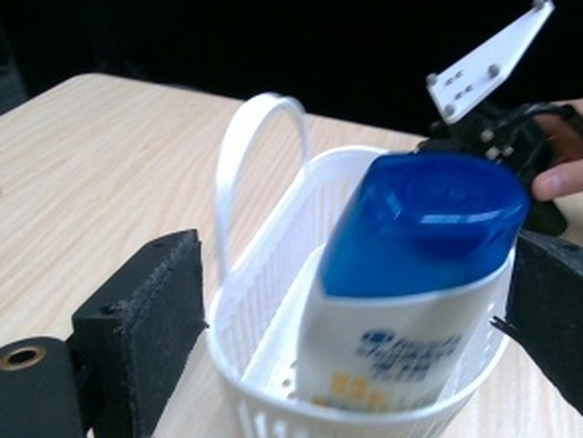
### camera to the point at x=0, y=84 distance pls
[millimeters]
1958 mm

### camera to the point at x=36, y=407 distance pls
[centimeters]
5.4 cm

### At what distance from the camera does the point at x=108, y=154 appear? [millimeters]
418 mm

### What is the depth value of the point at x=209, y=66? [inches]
50.0 in

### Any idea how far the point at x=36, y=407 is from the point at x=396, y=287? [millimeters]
86 mm

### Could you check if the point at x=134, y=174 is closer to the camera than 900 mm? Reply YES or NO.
YES

